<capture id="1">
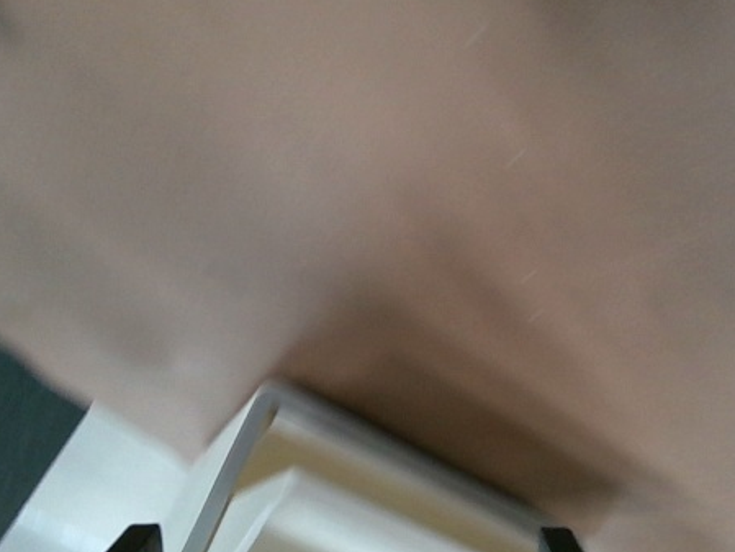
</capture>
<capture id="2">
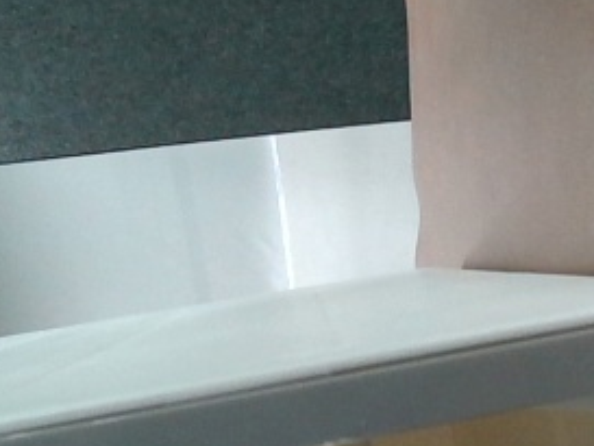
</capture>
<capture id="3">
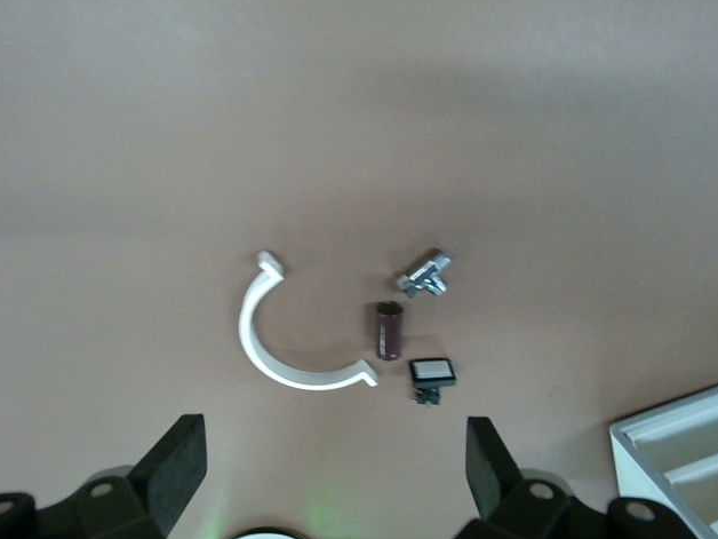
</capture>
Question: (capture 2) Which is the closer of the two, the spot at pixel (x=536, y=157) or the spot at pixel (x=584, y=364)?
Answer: the spot at pixel (x=584, y=364)

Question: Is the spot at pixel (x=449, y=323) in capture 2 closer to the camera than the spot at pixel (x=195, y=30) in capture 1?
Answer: yep

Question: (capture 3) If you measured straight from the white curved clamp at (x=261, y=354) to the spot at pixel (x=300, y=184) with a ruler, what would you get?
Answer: about 19.3 centimetres

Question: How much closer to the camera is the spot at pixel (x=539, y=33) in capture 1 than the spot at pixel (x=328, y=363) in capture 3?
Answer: 35.5 centimetres

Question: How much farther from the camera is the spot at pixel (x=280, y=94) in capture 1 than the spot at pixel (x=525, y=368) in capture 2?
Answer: 9.6 centimetres

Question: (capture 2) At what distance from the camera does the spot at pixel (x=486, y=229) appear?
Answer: about 39.3 centimetres

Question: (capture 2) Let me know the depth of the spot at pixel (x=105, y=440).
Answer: about 12.7 centimetres

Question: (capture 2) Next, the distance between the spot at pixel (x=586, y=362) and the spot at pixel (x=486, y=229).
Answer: about 27.2 centimetres

